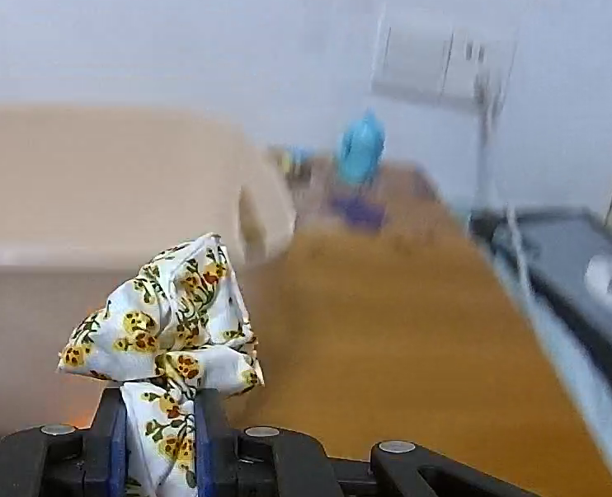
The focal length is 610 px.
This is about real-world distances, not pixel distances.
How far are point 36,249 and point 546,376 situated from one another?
0.382 metres

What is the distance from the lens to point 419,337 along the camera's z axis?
0.430 m

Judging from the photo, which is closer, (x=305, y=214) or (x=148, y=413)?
(x=148, y=413)

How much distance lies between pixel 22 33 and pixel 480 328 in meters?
0.554

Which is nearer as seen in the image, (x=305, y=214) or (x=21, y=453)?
(x=21, y=453)

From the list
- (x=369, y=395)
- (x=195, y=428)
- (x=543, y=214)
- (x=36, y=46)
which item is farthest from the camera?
(x=543, y=214)

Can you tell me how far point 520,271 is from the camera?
2.002ft

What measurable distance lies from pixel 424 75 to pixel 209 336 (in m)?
0.618

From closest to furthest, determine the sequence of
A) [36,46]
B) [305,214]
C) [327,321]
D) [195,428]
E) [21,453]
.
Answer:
[21,453] → [195,428] → [327,321] → [305,214] → [36,46]

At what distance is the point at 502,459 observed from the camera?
33.6cm

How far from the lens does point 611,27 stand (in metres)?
0.703

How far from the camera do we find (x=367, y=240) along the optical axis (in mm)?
552

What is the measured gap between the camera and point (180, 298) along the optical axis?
147 millimetres

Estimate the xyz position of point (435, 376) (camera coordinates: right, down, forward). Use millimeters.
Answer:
(88, 82, 396)

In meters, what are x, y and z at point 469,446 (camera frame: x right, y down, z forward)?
(0.100, 0.113, 0.341)

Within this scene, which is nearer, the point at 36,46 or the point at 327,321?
the point at 327,321

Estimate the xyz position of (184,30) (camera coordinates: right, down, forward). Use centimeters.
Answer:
(-12.5, -24.0, 63.7)

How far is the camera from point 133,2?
2.010 ft

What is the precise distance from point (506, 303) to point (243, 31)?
394mm

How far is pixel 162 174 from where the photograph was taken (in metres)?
0.417

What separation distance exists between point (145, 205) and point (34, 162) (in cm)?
8.4

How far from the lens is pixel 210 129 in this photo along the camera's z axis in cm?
40.4

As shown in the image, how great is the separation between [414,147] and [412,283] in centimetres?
29.6
